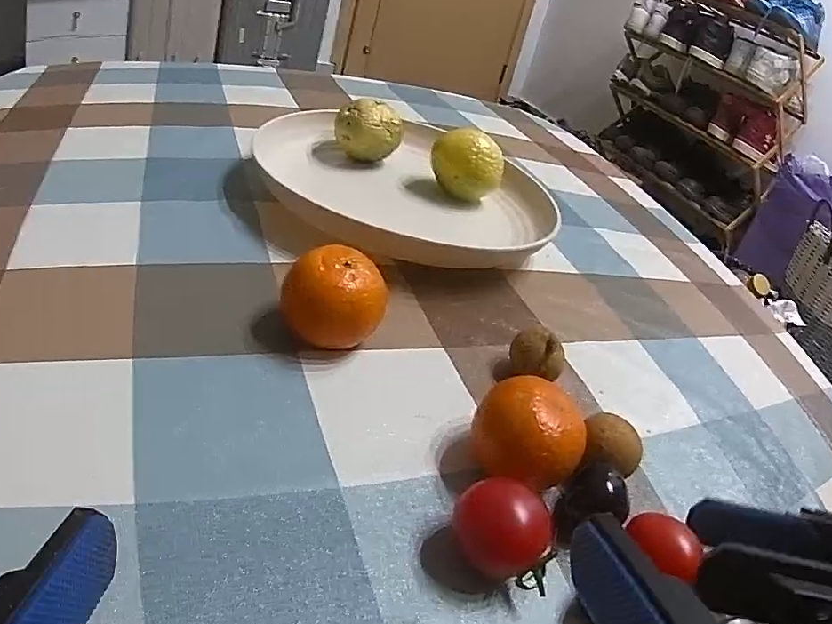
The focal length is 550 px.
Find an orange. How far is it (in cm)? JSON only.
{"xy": [334, 289], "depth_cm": 23.3}
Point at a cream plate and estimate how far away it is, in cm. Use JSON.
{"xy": [393, 209], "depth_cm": 37.6}
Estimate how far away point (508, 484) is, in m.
0.178
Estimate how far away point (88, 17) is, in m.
1.538
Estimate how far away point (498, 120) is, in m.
0.660
